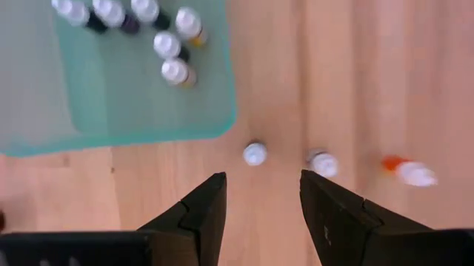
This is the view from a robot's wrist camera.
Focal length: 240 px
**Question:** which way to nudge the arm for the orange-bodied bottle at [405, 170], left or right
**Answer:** Right.

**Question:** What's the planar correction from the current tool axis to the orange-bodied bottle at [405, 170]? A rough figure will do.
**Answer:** Right by 123 millimetres and down by 36 millimetres.

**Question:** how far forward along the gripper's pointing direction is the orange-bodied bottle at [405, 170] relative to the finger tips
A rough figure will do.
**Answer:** Approx. 74 millimetres.

